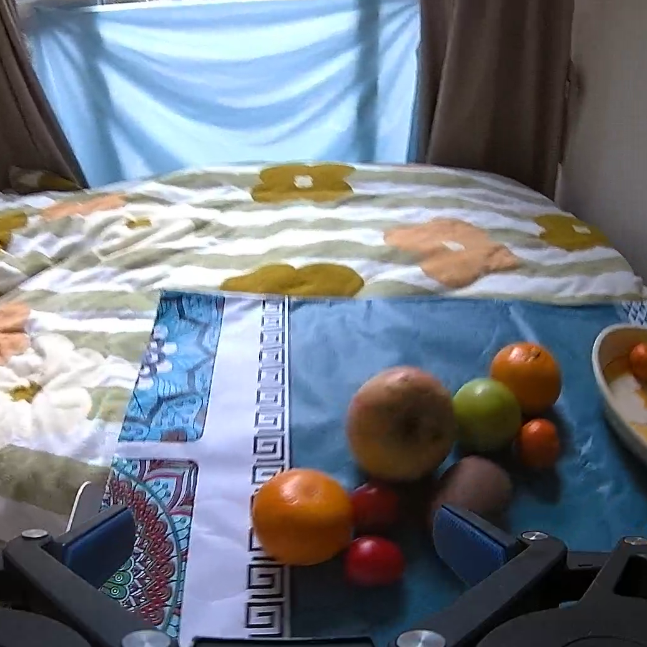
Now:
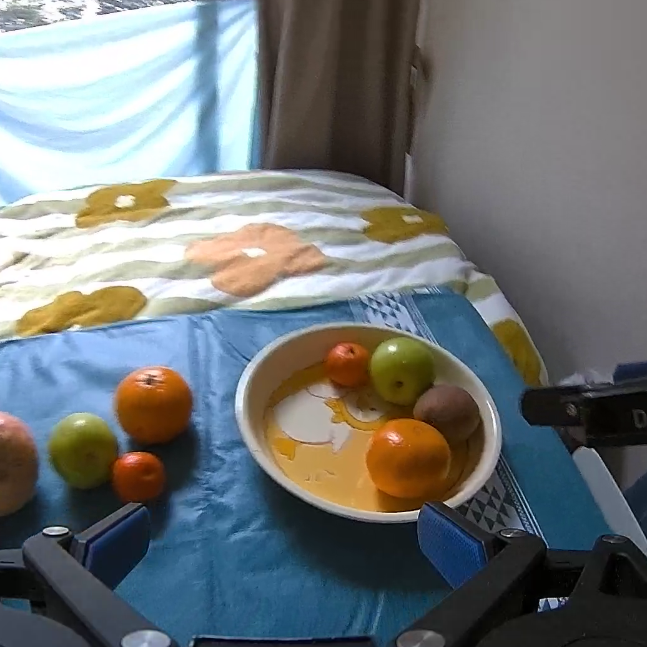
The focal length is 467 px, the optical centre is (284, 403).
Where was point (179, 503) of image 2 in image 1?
[564, 469]
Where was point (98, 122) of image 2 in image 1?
[257, 101]
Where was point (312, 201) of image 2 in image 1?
[488, 201]
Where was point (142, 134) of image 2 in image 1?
[302, 118]
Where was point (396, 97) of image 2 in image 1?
[551, 107]
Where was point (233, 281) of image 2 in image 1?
[441, 271]
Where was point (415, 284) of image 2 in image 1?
[600, 294]
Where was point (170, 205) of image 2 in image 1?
[353, 190]
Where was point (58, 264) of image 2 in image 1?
[246, 235]
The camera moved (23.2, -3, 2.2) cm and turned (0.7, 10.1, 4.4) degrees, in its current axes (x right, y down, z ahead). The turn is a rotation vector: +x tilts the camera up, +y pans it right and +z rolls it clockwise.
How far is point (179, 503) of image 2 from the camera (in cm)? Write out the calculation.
In image 1: (564, 469)
Lens distortion: too large to triangulate
Depth by eye: about 31.3 cm
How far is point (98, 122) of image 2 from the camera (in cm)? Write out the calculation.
In image 1: (257, 101)
Lens distortion: too large to triangulate
Depth by eye: about 129.4 cm
